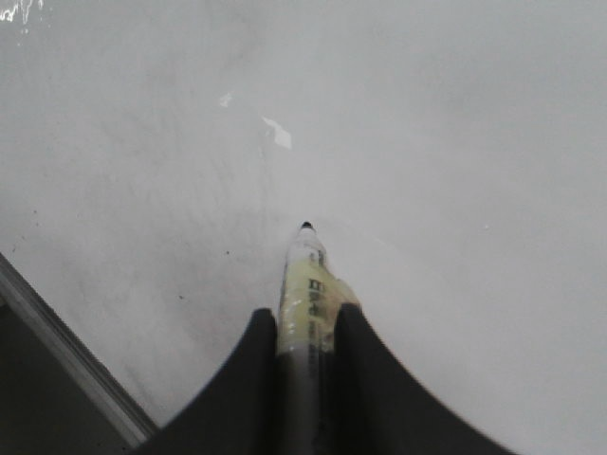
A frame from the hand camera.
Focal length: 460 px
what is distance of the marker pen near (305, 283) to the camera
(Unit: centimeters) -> 11.3 cm
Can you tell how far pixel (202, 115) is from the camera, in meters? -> 0.234 m
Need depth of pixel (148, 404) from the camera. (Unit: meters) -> 0.251 m
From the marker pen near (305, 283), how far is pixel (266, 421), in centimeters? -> 3.9 cm
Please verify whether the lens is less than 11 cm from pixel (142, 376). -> No
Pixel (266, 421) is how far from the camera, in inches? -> 3.2 in
